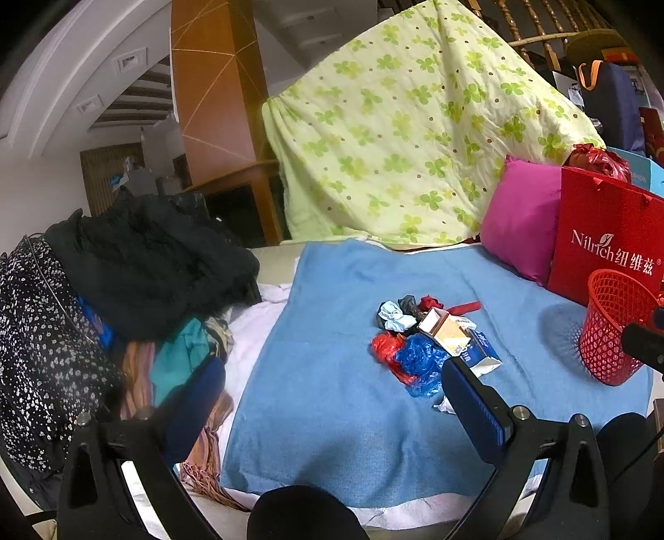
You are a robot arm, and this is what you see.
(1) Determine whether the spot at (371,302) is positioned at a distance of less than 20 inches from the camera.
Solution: no
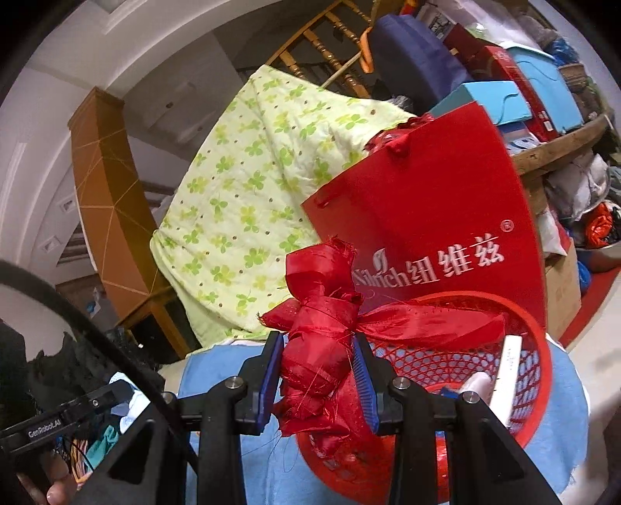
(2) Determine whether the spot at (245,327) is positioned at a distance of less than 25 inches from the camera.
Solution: no
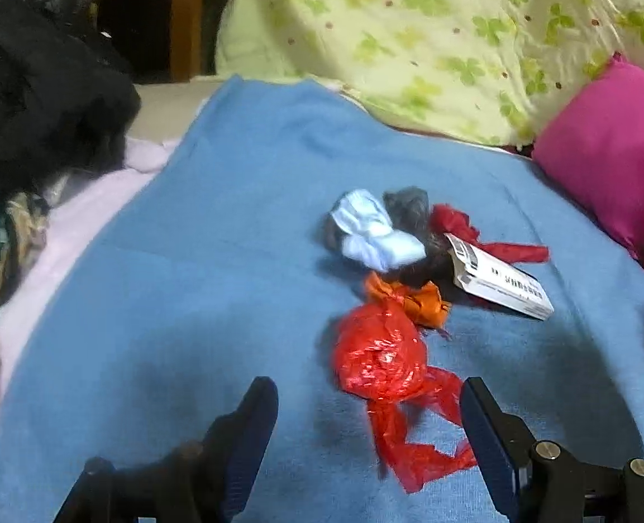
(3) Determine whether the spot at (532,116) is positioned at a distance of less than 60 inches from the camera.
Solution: yes
